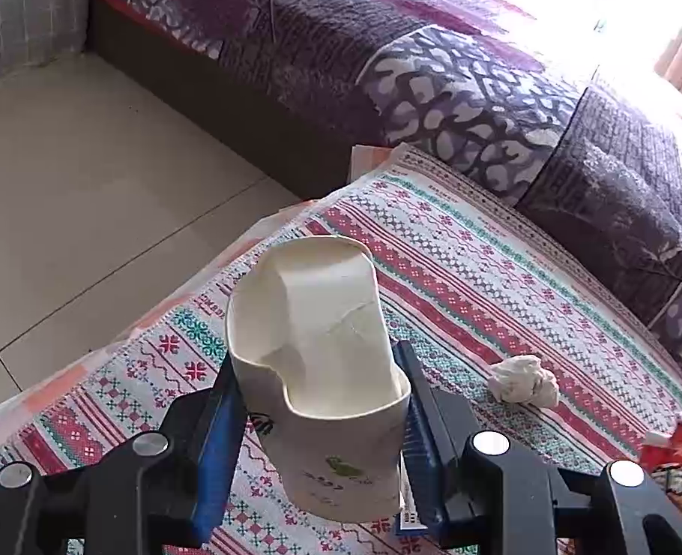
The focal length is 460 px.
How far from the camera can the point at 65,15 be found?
2.830 feet

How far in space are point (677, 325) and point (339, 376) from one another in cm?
63.5

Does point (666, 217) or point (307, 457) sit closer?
point (307, 457)

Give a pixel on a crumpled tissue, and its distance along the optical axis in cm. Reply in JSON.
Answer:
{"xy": [523, 382], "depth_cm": 36.0}

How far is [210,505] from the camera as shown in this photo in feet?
0.239

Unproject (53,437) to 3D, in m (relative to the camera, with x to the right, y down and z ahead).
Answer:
(-0.188, 0.110, 0.251)

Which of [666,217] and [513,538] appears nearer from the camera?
[513,538]

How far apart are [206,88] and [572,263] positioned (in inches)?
27.93

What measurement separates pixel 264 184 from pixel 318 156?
0.549ft

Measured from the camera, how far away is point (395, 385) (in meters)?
0.096

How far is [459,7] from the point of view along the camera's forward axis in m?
0.923

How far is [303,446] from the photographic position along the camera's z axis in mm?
97

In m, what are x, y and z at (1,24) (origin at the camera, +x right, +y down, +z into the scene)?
(-0.787, -0.574, 0.734)

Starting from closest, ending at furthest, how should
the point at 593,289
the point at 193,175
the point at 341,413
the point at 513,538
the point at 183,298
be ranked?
the point at 513,538 < the point at 341,413 < the point at 183,298 < the point at 593,289 < the point at 193,175

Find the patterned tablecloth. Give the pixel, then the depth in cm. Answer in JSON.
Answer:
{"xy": [480, 273], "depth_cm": 46.0}

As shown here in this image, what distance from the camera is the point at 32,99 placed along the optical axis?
82.9cm

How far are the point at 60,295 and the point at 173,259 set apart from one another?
0.192 m

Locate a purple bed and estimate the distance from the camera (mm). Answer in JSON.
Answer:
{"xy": [405, 33], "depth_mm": 651}

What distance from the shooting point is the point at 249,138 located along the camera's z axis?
819mm

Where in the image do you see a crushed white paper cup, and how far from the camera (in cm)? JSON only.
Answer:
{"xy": [323, 370], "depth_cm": 9.7}

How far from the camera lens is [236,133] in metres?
0.837
